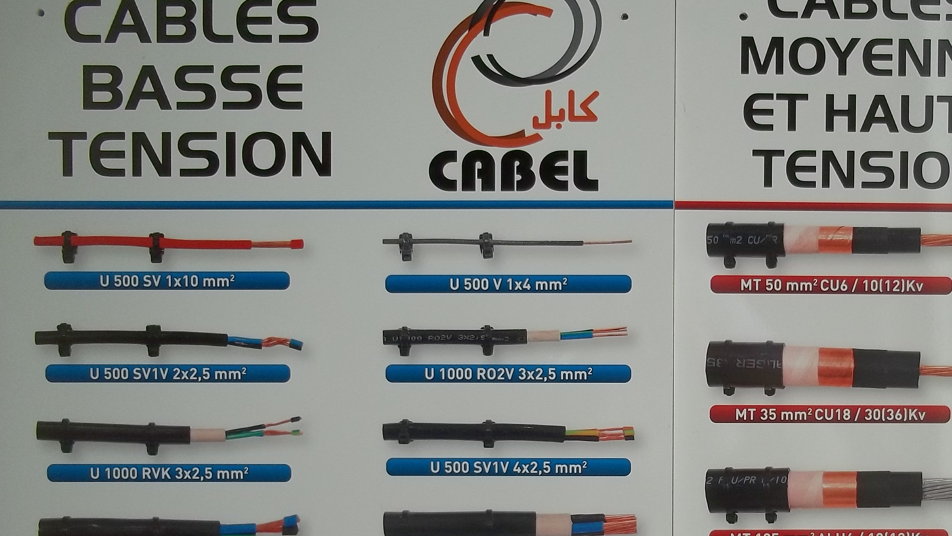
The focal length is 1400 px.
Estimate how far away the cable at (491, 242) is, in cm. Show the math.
Endpoints: (381, 241), (633, 241)
True span ~ 18.2 cm
Span in pixels = 633 - 381 = 252 px
Distance = focal length * true span / span in pixels = 1400 * 18.2 / 252 = 101.1 cm
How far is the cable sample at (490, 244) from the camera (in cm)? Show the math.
Endpoints: (381, 241), (632, 241)
True span ~ 18.2 cm
Span in pixels = 632 - 381 = 251 px
Distance = focal length * true span / span in pixels = 1400 * 18.2 / 251 = 101.5 cm
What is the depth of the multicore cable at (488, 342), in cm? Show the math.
Endpoints: (382, 334), (626, 334)
True span ~ 17.7 cm
Span in pixels = 626 - 382 = 244 px
Distance = focal length * true span / span in pixels = 1400 * 17.7 / 244 = 101.6 cm
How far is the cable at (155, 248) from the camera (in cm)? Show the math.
Endpoints: (37, 245), (304, 245)
True span ~ 19.1 cm
Span in pixels = 304 - 37 = 267 px
Distance = focal length * true span / span in pixels = 1400 * 19.1 / 267 = 100.1 cm
